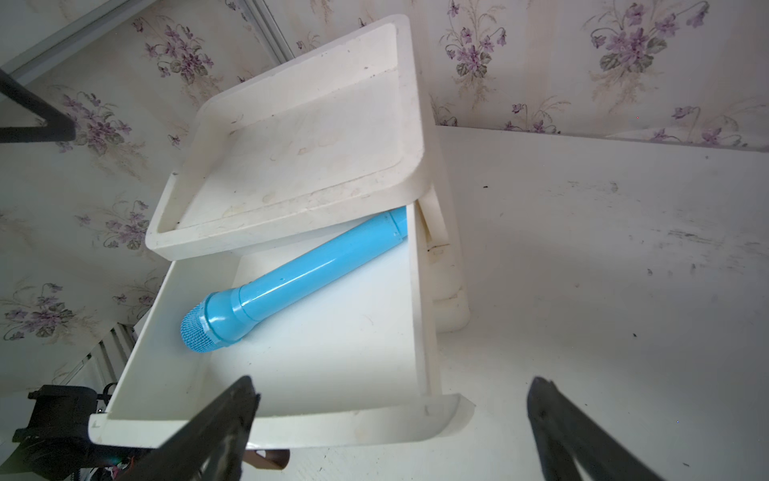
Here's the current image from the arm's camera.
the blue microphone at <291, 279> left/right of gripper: Left.
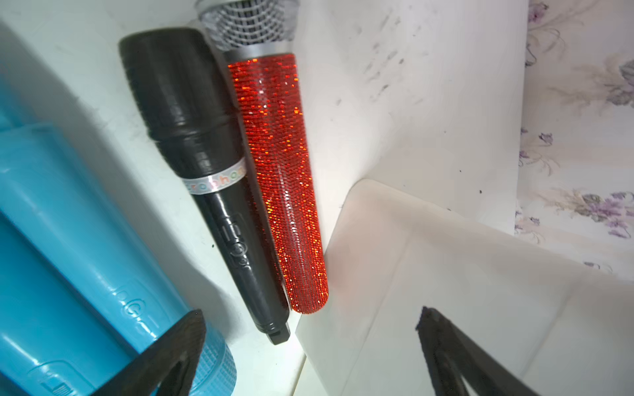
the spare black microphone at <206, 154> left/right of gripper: Left.
